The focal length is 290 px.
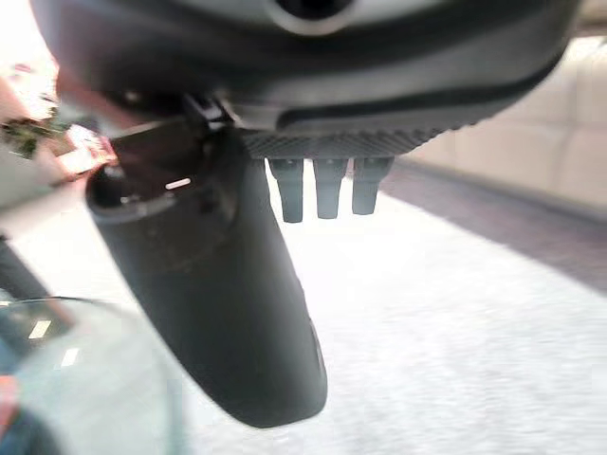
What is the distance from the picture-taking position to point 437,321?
19.95 inches

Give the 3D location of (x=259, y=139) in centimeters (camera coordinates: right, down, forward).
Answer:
(-1.0, -2.1, 6.3)

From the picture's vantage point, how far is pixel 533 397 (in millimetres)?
370

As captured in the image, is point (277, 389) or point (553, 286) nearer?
point (277, 389)

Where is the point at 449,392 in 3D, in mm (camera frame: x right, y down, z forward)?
(203, 223, 405)

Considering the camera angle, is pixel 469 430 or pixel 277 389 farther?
pixel 469 430

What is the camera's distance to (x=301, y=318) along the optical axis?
0.291 feet

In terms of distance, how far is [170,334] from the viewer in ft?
0.230

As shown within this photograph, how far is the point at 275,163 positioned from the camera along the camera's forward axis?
3.90 inches

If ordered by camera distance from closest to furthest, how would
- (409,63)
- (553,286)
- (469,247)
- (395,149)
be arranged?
(409,63) → (395,149) → (553,286) → (469,247)

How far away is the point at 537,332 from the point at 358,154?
0.527 meters

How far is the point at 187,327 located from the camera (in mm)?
70

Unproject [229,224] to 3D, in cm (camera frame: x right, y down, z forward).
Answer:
(-1.7, -0.3, 6.3)

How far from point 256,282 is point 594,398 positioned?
19.62 inches

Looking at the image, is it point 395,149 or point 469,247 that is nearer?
point 395,149

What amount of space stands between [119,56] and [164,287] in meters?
0.044

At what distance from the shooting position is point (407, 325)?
520 mm

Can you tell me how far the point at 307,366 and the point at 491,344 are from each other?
0.470 m

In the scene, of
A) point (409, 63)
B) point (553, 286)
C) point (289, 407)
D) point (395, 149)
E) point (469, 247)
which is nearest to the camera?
point (409, 63)

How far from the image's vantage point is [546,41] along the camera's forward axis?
4.6 centimetres

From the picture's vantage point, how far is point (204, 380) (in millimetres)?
80
